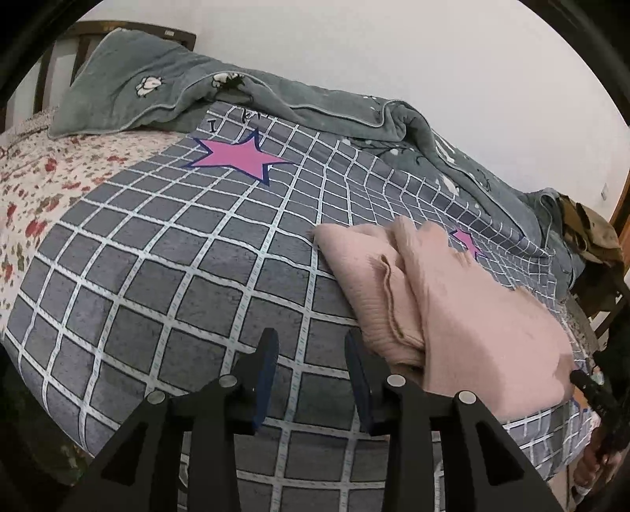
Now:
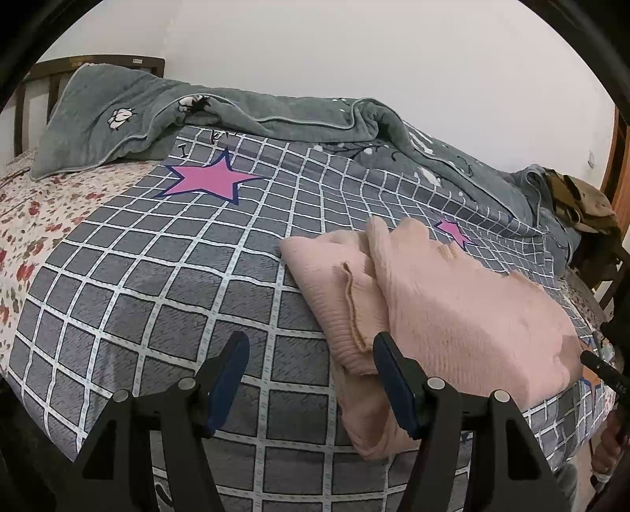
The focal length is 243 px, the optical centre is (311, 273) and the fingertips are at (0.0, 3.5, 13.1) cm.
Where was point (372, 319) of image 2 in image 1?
[406, 312]
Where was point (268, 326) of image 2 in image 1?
[303, 308]
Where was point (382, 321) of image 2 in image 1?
[414, 314]
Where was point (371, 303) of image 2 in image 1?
[405, 296]
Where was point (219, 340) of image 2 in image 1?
[254, 318]
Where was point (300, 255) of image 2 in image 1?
[337, 241]
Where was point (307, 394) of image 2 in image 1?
[339, 378]
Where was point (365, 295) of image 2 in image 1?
[400, 288]
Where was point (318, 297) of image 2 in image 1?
[355, 285]
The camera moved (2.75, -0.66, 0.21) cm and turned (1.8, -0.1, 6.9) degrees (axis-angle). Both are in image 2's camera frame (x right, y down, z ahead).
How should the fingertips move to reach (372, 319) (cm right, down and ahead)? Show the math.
Same point in image 1: (406, 312)
Lens distortion: too large to triangulate
Depth ≈ 14.6 cm
Right of the camera = (x - centre x) × depth / focal length = (372 - 311) × 14.6 / 243 = 3.7 cm
Down from the camera = (y - centre y) × depth / focal length = (319 - 273) × 14.6 / 243 = 2.8 cm
From the fingertips = (right, down, depth) - fingertips = (3.7, 2.8, 14.6) - (0.0, 3.5, 13.1) = (3.7, -0.7, 1.5) cm
Would the fingertips close on that exact spot? no
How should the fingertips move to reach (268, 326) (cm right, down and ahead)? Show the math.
Same point in image 1: (303, 308)
Lens distortion: small
Without the rotation = (303, 308) rotated by (-1.8, 0.1, -6.9) degrees = (308, 316)
Disparity in x = 308 - 268 = 40 px
Pixels from centre = 308 - 311 = -3 px
Depth = (focal length × move right - pixels from centre × move ahead) / disparity = (243 × 2.75 - (-3) × 0.21) / 40 = (668.25 - (-0.63)) / 40 = 668.88 / 40 = 16.7 cm
Right of the camera = (x - centre x) × depth / focal length = (268 - 311) × 16.7 / 243 = -3.0 cm
Down from the camera = (y - centre y) × depth / focal length = (326 - 273) × 16.7 / 243 = 3.6 cm
From the fingertips = (right, down, depth) - fingertips = (-3.0, 3.6, 16.7) - (0.0, 3.5, 13.1) = (-3.0, 0.1, 3.6) cm
Would the fingertips close on that exact spot? no
